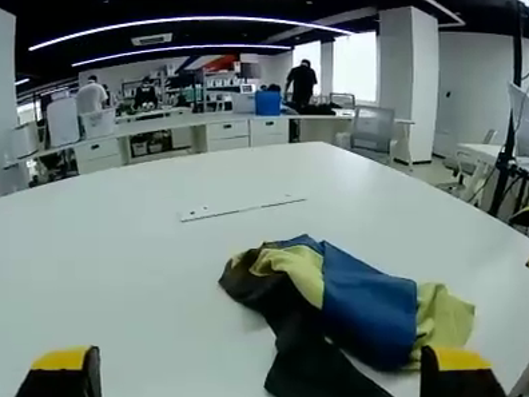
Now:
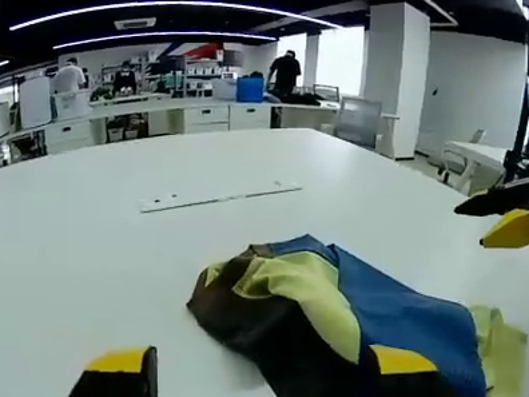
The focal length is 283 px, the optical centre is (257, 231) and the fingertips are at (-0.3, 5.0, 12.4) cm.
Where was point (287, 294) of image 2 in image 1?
[282, 269]
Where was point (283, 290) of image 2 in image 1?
[279, 267]
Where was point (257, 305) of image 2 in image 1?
[263, 277]
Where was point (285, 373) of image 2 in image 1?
[279, 317]
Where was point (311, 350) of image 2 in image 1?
[296, 302]
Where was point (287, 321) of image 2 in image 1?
[280, 285]
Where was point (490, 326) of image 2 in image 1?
[434, 296]
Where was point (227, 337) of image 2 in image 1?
[243, 297]
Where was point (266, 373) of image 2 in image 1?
[267, 318]
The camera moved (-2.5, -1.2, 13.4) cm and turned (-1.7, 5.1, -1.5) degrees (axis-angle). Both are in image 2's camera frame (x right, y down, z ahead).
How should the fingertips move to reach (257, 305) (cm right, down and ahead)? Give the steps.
In image 1: (263, 277)
Lens distortion: small
With the camera's turn undone = (263, 277) rotated by (1.7, -5.1, 1.5) degrees = (237, 268)
Parallax in y = 268 - 305 = -37 px
Pixels from centre = 268 - 231 = 37 px
Depth = (focal length * move down - pixels from centre * move ahead) / parallax = (283 * (-1.2) - 37 * 13.4) / (-37) = (-339.6 - 495.8) / (-37) = -835.4 / (-37) = 22.6 cm
Right of the camera: about 0.0 cm
Down from the camera: about 6.1 cm
Offset = (right, down, depth) - fingertips = (0.0, 6.1, 22.6) - (-0.3, 5.0, 12.4) = (0.3, 1.1, 10.2) cm
Between the fingers? no
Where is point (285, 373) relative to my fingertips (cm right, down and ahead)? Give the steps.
In image 1: (279, 317)
Lens distortion: too large to triangulate
Estimated depth: about 19.0 cm
Right of the camera: about 2.1 cm
Down from the camera: about 10.5 cm
Offset = (right, down, depth) - fingertips = (2.1, 10.5, 19.0) - (-0.3, 5.0, 12.4) = (2.4, 5.5, 6.6) cm
Between the fingers? no
